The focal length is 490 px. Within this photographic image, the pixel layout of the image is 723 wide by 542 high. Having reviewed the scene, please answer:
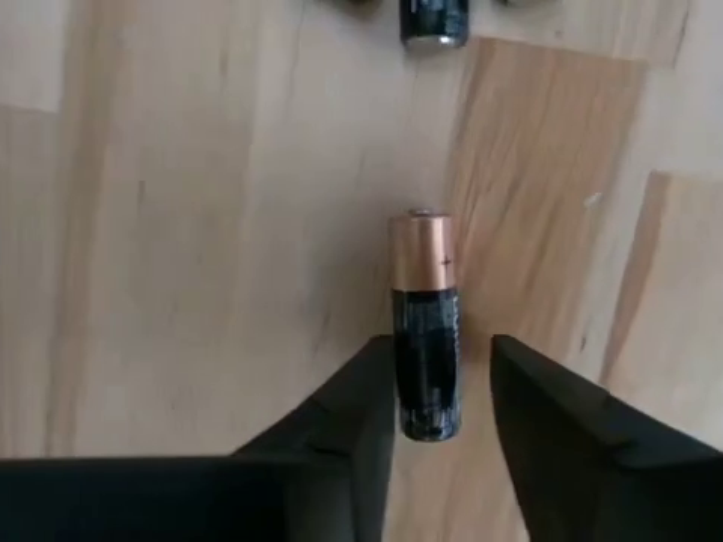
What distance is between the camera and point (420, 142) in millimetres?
106

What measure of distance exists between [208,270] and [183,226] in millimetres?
11

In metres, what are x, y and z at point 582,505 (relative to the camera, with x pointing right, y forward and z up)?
(0.029, 0.061, -0.031)

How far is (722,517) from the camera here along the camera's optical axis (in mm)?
37

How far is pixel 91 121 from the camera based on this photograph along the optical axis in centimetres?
11.4

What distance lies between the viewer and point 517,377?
0.083 m

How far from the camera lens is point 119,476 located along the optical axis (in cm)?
3.6

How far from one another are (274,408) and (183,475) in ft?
0.285

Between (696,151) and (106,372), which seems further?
(106,372)

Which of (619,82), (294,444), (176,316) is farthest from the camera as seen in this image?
(176,316)

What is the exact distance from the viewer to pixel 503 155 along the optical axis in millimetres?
104

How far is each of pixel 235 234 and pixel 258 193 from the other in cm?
1.1

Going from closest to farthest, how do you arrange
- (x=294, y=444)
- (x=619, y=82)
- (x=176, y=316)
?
(x=294, y=444)
(x=619, y=82)
(x=176, y=316)

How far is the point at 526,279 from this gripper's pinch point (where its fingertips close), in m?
0.024

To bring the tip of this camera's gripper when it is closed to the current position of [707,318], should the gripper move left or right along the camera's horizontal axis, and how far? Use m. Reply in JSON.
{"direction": "right", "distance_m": 0.059}

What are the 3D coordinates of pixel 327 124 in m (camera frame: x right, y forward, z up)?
(-0.007, 0.108, 0.032)

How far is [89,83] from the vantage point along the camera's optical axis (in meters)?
0.113

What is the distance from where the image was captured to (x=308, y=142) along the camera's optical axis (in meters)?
0.109

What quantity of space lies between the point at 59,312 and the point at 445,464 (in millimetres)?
100

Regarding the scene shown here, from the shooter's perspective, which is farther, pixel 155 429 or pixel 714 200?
pixel 155 429

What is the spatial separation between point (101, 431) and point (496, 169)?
0.115 meters

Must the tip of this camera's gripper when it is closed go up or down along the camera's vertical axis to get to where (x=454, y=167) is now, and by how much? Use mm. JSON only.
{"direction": "up", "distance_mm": 41}

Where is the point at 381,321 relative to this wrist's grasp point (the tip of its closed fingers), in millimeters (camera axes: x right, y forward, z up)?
(-15, 6, 7)

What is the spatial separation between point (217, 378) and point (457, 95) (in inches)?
3.39

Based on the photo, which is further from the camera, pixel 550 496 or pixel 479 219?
pixel 479 219

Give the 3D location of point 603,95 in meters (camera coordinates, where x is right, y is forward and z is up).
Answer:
(0.052, 0.100, 0.038)

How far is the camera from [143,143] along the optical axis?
0.114m
